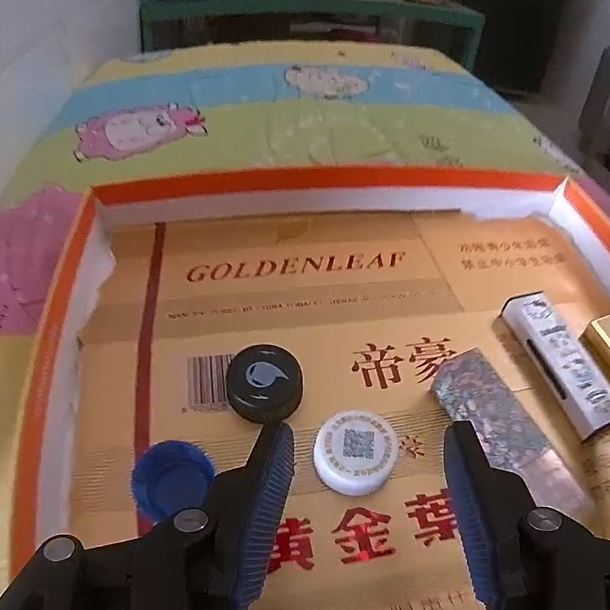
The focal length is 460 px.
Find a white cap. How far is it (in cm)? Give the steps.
Position in the image: (357, 442)
Endpoints: (314, 442), (395, 462)
Apparent size = √((395 - 314)² + (462 - 442)²) = 83 px
Physical size ≈ 2.9 cm
Distance = focal length · physical size / apparent size = 460 · 2.9 / 83 = 16.1 cm
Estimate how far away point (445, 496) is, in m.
0.158
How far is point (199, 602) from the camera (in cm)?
6.1
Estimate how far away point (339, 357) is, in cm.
19.4
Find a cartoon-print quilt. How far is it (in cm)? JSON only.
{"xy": [246, 104], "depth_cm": 37.2}
